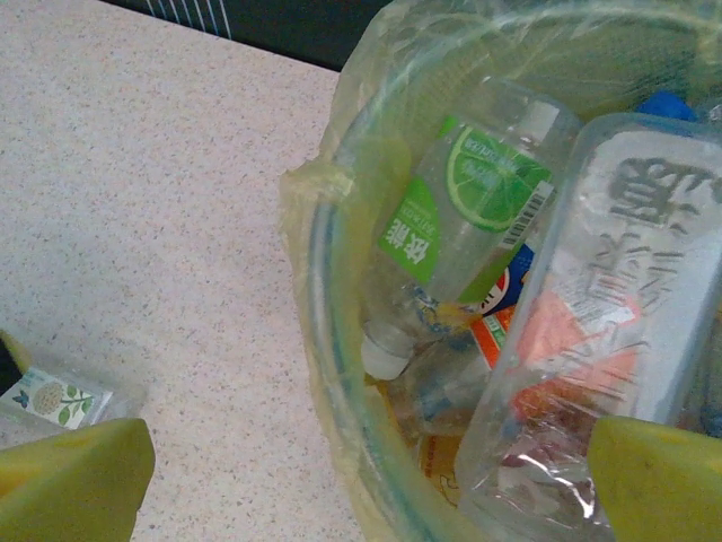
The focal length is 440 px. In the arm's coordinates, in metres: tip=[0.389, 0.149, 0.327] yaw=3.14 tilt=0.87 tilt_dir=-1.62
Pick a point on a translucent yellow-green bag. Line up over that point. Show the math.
Translucent yellow-green bag: pixel (600, 55)
Going straight down, the gripper lands at: (362, 447)
Gap right in the image ≈ 0.116 m
Gap up in the image ≈ 0.173 m
Image right, in the arm's axes = (cos(yaw), sin(yaw)) = (cos(3.14), sin(3.14)) = (-1.000, 0.002)
Image up, in the arm's axes = (-sin(yaw), cos(yaw)) = (-0.002, -1.000)
Move = gap right × image right + gap up × image up = 0.116 × (-1.000, 0.002) + 0.173 × (-0.002, -1.000) = (-0.116, -0.173) m
Goal = tip + move = (0.389, 0.149) + (-0.116, -0.173) = (0.273, -0.024) m
Distance to move = √((-0.116)² + (-0.173)²) = 0.208 m
Lined up already (within 0.02 m)? 0.208 ≥ 0.02, so no
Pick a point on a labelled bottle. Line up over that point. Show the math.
Labelled bottle: pixel (485, 181)
Going straight down, the gripper lands at: (362, 447)
Gap right in the image ≈ 0.055 m
Gap up in the image ≈ 0.108 m
Image right, in the arm's axes = (cos(yaw), sin(yaw)) = (cos(3.14), sin(3.14)) = (-1.000, 0.002)
Image up, in the arm's axes = (-sin(yaw), cos(yaw)) = (-0.002, -1.000)
Move = gap right × image right + gap up × image up = 0.055 × (-1.000, 0.002) + 0.108 × (-0.002, -1.000) = (-0.055, -0.108) m
Goal = tip + move = (0.389, 0.149) + (-0.055, -0.108) = (0.334, 0.041) m
Distance to move = √((-0.055)² + (-0.108)²) = 0.121 m
Lined up already (within 0.02 m)? 0.121 ≥ 0.02, so no
